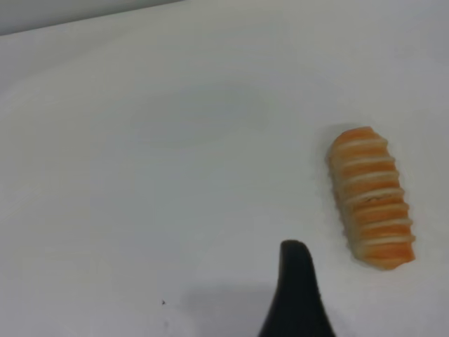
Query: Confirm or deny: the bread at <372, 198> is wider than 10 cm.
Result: nope
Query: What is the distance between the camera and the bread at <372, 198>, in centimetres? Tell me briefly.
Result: Relative to the camera, the bread at <372, 198> sits at a depth of 42.4 cm.
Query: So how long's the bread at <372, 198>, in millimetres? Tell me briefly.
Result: At full length, the bread at <372, 198> measures close to 146 mm.
